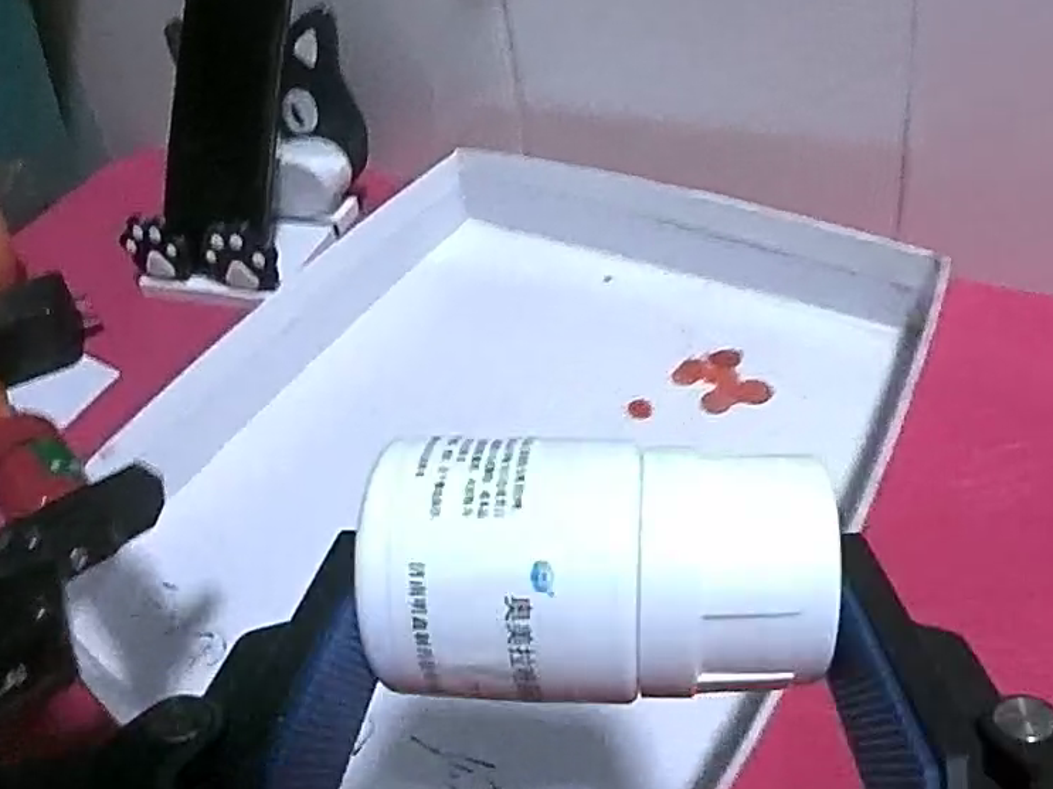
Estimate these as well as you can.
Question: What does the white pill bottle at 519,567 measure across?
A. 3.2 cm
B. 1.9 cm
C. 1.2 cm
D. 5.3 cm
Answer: A. 3.2 cm

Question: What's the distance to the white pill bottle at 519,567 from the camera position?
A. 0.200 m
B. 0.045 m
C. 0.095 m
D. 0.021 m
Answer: C. 0.095 m

